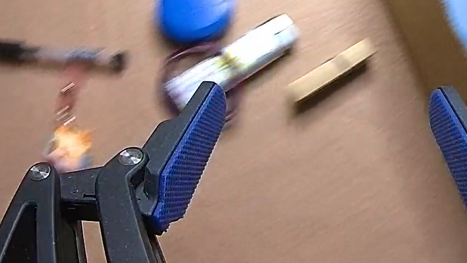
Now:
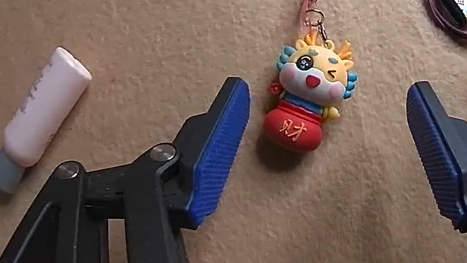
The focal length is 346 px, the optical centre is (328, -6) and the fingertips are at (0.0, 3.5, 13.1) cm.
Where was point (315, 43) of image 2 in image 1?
[63, 132]
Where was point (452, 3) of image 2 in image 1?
[174, 94]
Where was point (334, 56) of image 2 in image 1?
[71, 141]
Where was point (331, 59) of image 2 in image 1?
[67, 144]
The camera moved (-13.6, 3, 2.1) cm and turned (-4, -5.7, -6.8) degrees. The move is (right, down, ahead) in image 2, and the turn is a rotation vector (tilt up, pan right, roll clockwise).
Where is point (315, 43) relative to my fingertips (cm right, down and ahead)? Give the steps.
In image 1: (63, 132)
Lens distortion: too large to triangulate
Estimated depth ≈ 13.9 cm
Right of the camera = (x - centre x) × depth / focal length = (315 - 328) × 13.9 / 346 = -0.5 cm
Down from the camera = (y - centre y) × depth / focal length = (43 - (-6)) × 13.9 / 346 = 2.0 cm
From the fingertips = (right, down, depth) - fingertips = (-0.5, 2.0, 13.9) - (0.0, 3.5, 13.1) = (-0.5, -1.5, 0.8) cm
Between the fingers? maybe
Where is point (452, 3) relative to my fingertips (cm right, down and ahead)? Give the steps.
In image 1: (174, 94)
Lens distortion: too large to triangulate
Estimated depth ≈ 16.7 cm
Right of the camera ≈ 6.3 cm
Down from the camera ≈ 0.4 cm
From the fingertips = (right, down, depth) - fingertips = (6.3, 0.4, 16.7) - (0.0, 3.5, 13.1) = (6.3, -3.1, 3.6) cm
Between the fingers? no
